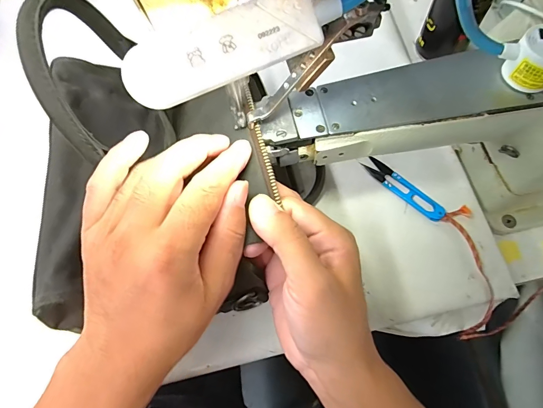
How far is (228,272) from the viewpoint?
0.678 feet

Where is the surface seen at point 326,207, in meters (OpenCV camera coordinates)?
(0.060, 0.004, 0.363)

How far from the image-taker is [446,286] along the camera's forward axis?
0.317m

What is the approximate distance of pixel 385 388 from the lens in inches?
8.08

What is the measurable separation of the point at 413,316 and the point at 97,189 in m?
0.281

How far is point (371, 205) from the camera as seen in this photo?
35.7 cm

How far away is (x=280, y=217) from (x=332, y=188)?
176 mm

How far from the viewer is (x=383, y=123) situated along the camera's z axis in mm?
239

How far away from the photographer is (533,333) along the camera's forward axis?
54.0cm

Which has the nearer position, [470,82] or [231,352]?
[470,82]

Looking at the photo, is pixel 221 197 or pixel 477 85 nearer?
pixel 221 197

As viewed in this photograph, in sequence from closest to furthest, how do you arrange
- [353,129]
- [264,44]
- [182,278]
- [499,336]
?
[264,44] → [182,278] → [353,129] → [499,336]

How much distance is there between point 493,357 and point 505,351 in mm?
27

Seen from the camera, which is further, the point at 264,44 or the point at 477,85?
the point at 477,85

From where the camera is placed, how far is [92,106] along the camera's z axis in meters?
0.316

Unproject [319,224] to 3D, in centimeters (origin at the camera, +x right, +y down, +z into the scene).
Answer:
(3.2, 1.4, 22.3)

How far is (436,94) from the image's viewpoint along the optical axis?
24.2 cm

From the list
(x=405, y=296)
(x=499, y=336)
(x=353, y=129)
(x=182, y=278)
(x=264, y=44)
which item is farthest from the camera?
(x=499, y=336)

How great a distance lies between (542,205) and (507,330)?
1.196 feet

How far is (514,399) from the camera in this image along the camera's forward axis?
0.628 meters

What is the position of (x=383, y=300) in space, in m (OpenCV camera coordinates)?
(0.109, 0.093, 0.319)

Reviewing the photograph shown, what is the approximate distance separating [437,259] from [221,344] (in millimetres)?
225

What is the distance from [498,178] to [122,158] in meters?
0.331
